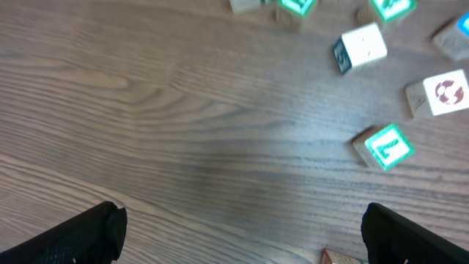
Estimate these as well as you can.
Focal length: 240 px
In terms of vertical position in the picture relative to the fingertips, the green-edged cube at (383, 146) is further up.
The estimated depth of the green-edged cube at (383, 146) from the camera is 0.196 m.
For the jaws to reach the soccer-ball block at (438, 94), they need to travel 0.167 m right, 0.015 m up and 0.117 m forward.
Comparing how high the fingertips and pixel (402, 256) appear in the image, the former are higher.
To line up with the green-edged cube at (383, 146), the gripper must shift right.
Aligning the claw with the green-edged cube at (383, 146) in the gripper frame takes 0.123 m right and 0.024 m down.
